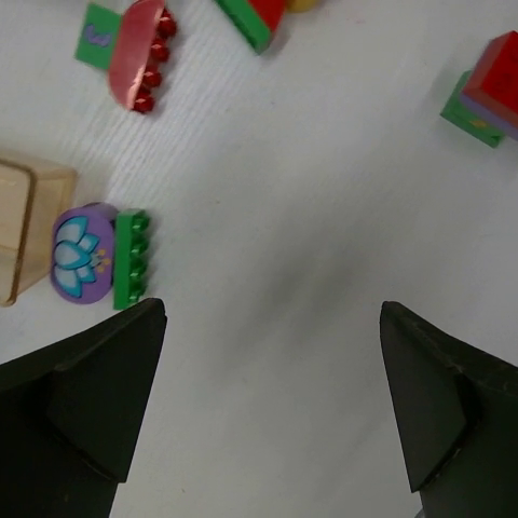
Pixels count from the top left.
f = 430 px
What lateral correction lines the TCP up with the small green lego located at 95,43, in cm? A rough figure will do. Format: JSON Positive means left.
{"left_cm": 10}
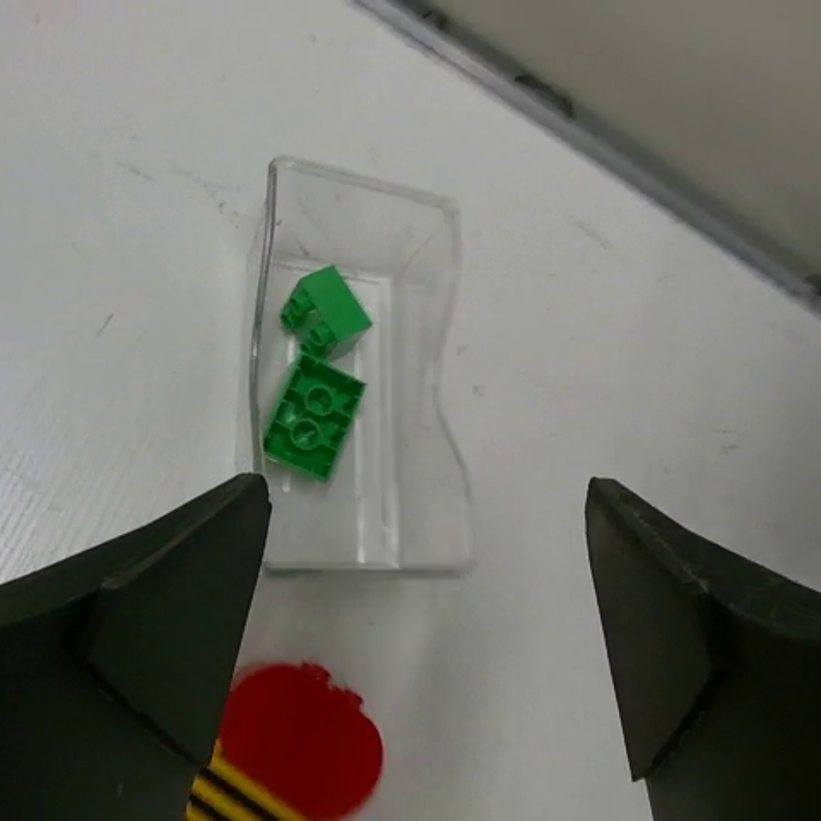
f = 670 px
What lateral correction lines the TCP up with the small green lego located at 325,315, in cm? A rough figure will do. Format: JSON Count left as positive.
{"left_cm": 5}
